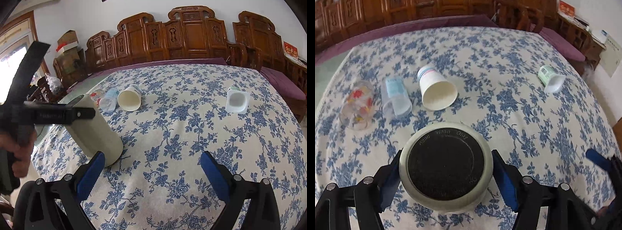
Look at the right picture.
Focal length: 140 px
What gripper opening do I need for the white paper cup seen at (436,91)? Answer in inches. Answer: 2.4 inches
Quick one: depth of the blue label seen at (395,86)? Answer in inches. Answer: 10.2 inches
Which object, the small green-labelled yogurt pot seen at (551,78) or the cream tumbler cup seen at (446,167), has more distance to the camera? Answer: the small green-labelled yogurt pot
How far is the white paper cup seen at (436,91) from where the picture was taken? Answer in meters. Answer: 0.256 meters
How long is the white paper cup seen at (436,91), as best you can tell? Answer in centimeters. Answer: 9.5 centimeters
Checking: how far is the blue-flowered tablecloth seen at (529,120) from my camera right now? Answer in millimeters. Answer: 266 millimeters
